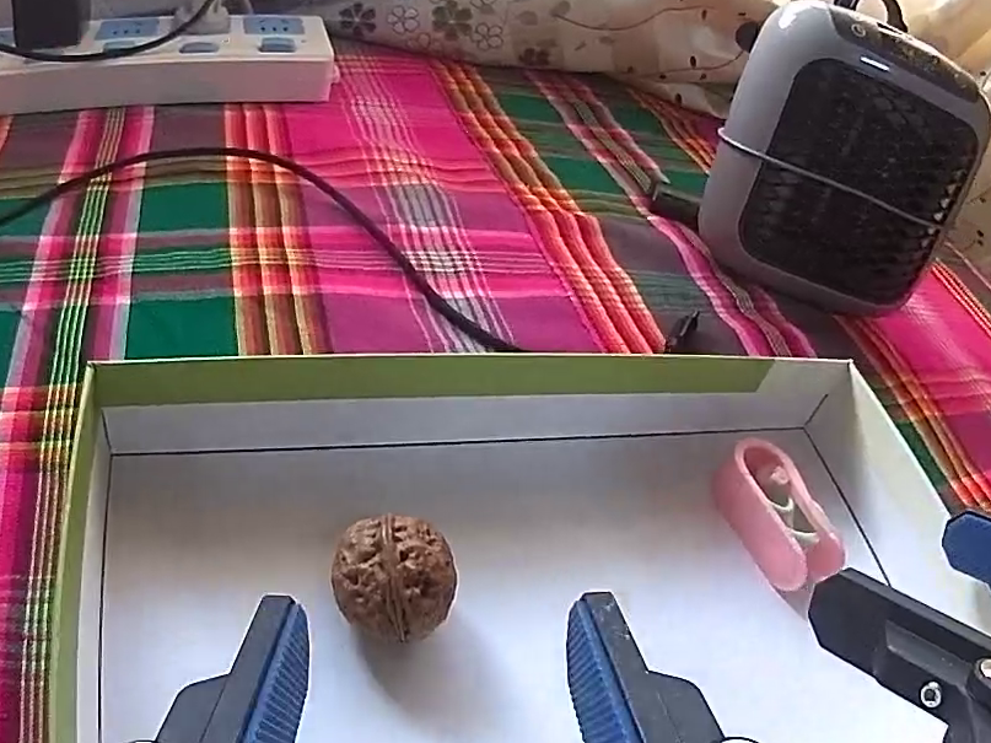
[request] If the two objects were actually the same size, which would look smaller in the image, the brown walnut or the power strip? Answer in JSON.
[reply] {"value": "the power strip"}
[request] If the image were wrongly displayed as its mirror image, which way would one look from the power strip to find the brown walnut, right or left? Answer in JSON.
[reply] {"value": "left"}
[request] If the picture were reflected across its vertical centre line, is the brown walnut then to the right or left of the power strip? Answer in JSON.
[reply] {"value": "left"}
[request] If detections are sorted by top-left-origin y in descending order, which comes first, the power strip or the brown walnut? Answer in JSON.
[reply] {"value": "the brown walnut"}
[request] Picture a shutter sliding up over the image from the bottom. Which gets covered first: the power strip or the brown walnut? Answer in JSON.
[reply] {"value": "the brown walnut"}
